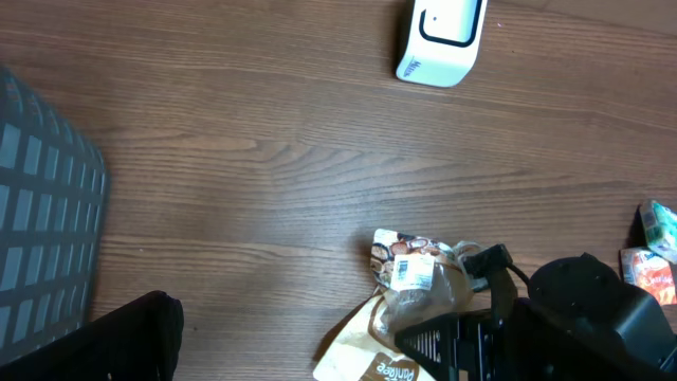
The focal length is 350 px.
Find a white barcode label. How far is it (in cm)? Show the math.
Pixel: (415, 265)
Edges: (394, 272), (433, 272)
Span in pixels = 433 - 394 = 39 px
Physical span ~ 4.6 cm
Distance = focal length * physical span / span in pixels = 350 * 4.6 / 39 = 41.3 cm
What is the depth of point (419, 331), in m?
0.35
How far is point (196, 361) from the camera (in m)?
0.37
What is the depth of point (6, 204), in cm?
20.5
